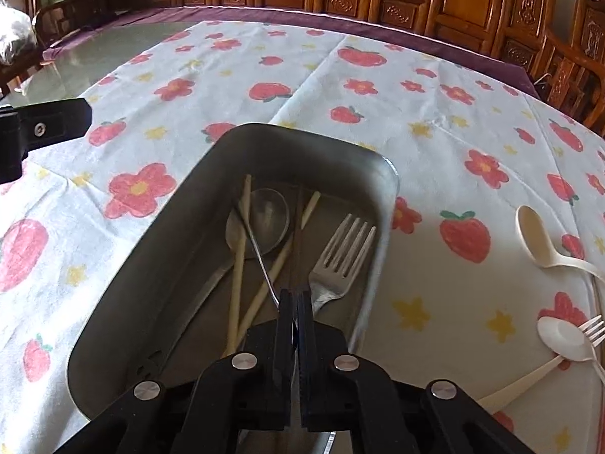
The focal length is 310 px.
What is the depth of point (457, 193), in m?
0.25
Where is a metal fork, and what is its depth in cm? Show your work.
Location: (339, 265)
Endpoints: (320, 256), (355, 276)
Apparent span = √((355 - 320)² + (276 - 256)²) = 40 px
Real span ≈ 2.7 cm
Depth = focal length · real span / apparent span = 310 · 2.7 / 40 = 20.9 cm
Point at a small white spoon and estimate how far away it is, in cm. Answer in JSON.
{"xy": [532, 233], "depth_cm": 20.1}
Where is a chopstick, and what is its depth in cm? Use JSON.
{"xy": [285, 251], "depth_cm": 20.8}
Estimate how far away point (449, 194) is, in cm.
25.1
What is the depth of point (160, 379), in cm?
15.3
